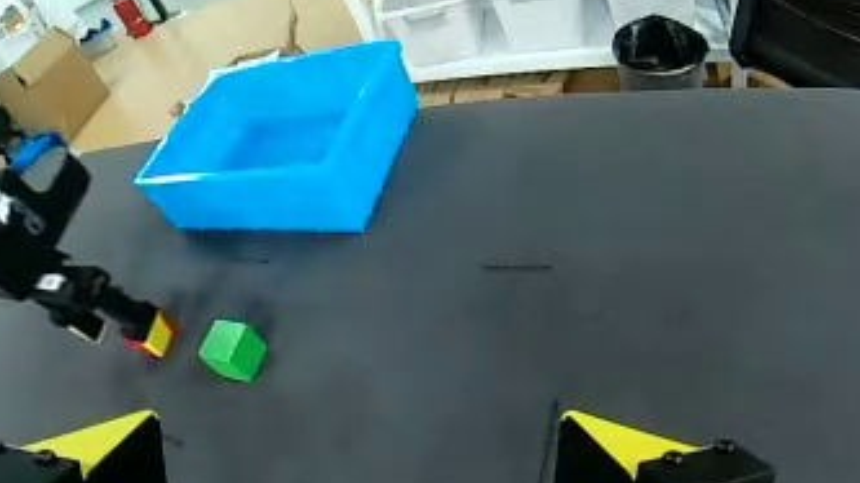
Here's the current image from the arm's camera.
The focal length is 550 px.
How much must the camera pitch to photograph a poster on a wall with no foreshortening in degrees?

Around 46°

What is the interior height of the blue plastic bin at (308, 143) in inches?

Around 2.7 inches

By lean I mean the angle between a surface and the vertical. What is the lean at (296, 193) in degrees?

Around 2°

